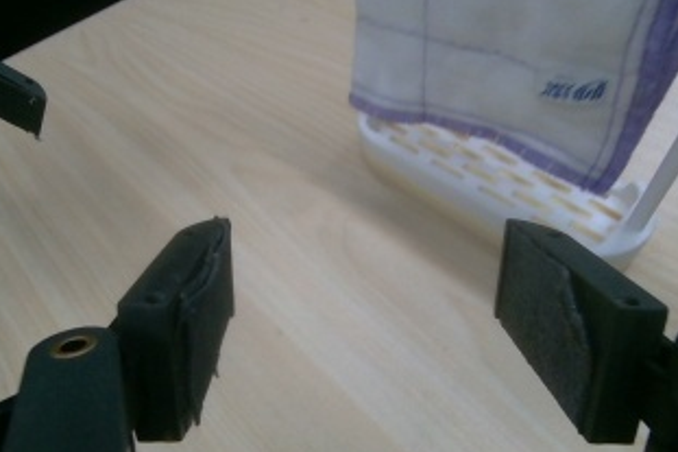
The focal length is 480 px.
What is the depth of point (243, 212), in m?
0.28
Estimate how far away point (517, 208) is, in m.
0.24
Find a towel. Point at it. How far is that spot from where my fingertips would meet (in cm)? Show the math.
Where the fingertips would meet: pixel (359, 246), depth: about 11.2 cm
Towel: pixel (524, 49), depth: about 18.1 cm
Ahead = object depth - fingertip depth = 18.1 - 11.2 = 6.9 cm
Right of the fingertips: about 6.9 cm
Down from the fingertips: about -7.1 cm
Total distance = sqrt(ahead^2 + right^2 + down^2) = sqrt(6.9^2 + 6.9^2 + (-7.1)^2) = 12.1 cm
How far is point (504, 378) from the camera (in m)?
0.20
